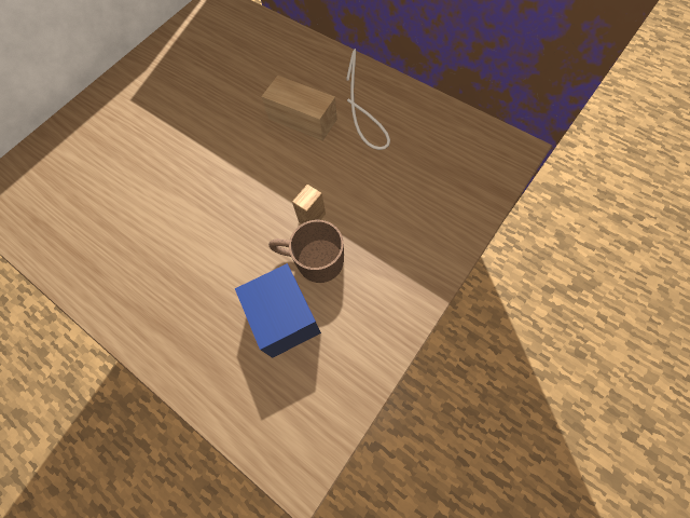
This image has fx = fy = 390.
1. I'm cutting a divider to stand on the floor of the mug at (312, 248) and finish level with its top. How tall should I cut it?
Around 5.4 cm.
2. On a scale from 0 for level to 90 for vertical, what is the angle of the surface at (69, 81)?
Around 90°.
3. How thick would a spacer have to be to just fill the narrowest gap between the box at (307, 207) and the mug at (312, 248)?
Around 1.5 cm.
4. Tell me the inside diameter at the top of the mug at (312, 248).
Around 6.7 cm.
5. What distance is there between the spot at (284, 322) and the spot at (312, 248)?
Around 14.1 cm.
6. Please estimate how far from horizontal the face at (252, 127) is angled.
Around 0°.
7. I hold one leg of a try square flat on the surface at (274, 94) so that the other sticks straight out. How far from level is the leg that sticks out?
Around 88°.
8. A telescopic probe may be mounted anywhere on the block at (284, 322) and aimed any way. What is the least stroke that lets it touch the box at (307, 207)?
Around 8.2 cm.
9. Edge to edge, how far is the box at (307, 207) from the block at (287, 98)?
Around 12.4 cm.
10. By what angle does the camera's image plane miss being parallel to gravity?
Around 68°.
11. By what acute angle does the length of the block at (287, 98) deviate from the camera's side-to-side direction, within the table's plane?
Around 28°.
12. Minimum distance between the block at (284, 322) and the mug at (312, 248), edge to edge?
Around 0.9 cm.
